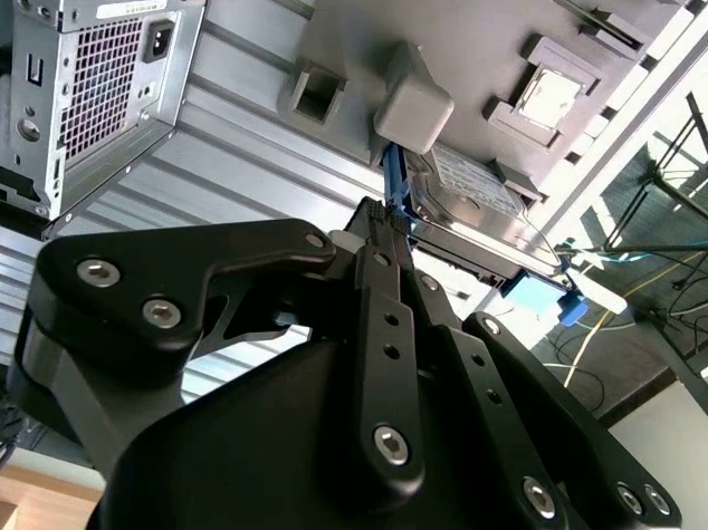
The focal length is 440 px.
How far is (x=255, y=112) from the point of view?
1.130 feet

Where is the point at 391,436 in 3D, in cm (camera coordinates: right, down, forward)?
(0.6, 2.6, 6.6)

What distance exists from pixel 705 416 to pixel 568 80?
63.16 inches

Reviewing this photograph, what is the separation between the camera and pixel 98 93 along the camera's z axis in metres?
0.238

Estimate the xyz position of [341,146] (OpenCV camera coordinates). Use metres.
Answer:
(-0.010, -0.095, 0.355)

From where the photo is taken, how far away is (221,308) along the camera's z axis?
0.316ft

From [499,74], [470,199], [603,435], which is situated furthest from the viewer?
[499,74]

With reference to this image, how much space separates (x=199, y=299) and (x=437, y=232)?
0.161 m

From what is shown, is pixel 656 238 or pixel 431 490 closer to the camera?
pixel 431 490

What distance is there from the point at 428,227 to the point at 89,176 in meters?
0.192

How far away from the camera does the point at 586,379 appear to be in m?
1.625

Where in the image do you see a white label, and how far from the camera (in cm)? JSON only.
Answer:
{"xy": [461, 172], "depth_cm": 29.7}

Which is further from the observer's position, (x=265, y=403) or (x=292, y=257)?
(x=292, y=257)

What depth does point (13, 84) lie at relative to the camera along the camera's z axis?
17.2cm

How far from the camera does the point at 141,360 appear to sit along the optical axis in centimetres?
6.8

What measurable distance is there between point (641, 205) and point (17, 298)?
141.6 centimetres

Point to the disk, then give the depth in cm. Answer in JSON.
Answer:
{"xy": [477, 203], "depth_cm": 25.9}

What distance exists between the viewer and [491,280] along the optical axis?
0.779ft

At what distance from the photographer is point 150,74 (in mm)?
293
